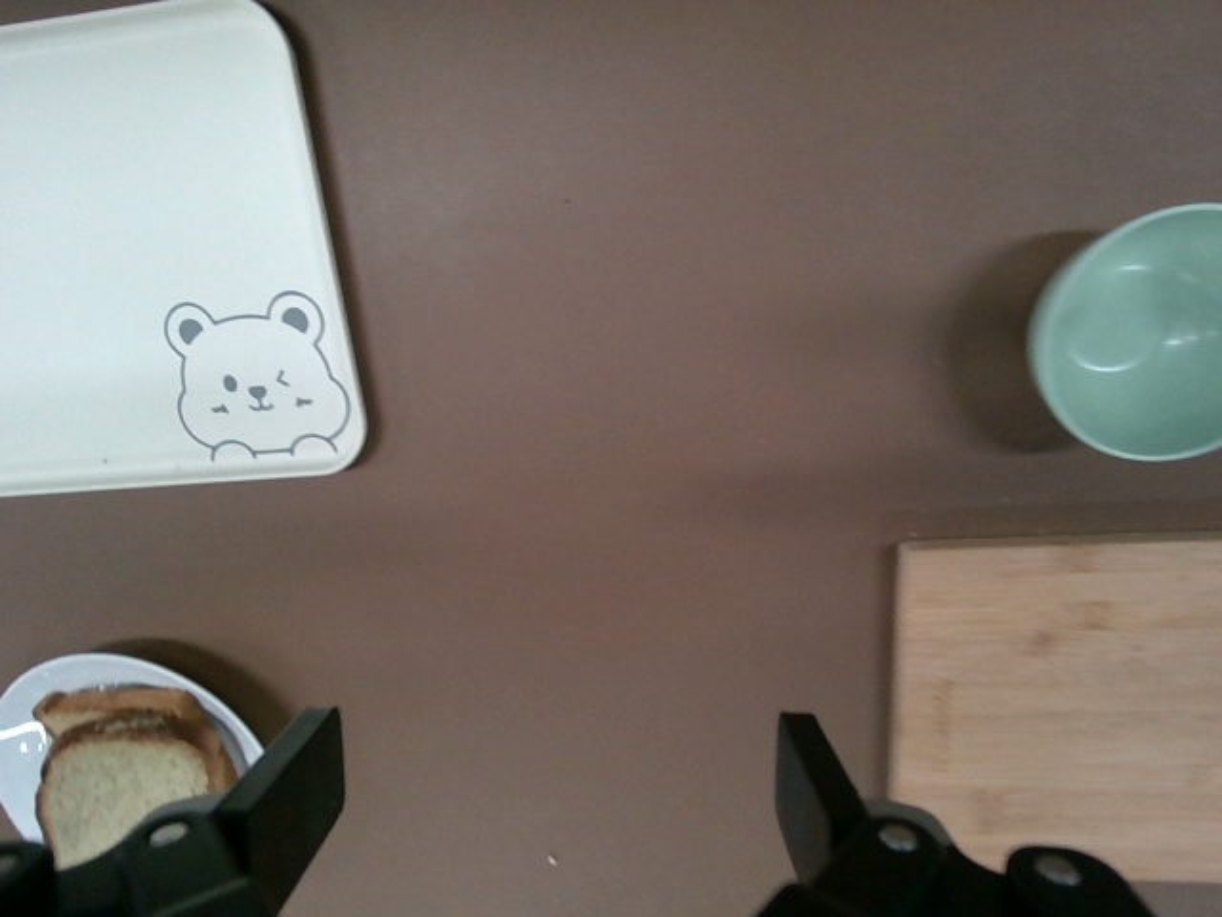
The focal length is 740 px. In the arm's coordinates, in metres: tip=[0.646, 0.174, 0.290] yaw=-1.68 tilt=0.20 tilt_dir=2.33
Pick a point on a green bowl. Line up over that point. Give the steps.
Green bowl: pixel (1135, 333)
Spot straight below the gripper: (655, 432)
Offset right in the picture: about 0.252 m
Offset up in the picture: about 0.061 m
Picture right, in the arm's axes = (cos(yaw), sin(yaw)) = (cos(-1.68), sin(-1.68)) = (-0.109, -0.994)
Picture up, in the arm's axes = (-sin(yaw), cos(yaw)) = (0.994, -0.109)
Move = offset right * picture right + offset up * picture up = 0.252 * (-0.109, -0.994) + 0.061 * (0.994, -0.109) = (0.033, -0.257) m
Goal = tip + move = (0.646, 0.174) + (0.033, -0.257) = (0.679, -0.083) m
Length of the move = sqrt(0.033^2 + (-0.257)^2) = 0.259 m
Lined up to begin with (within 0.02 m)? 0.259 >= 0.02, so no
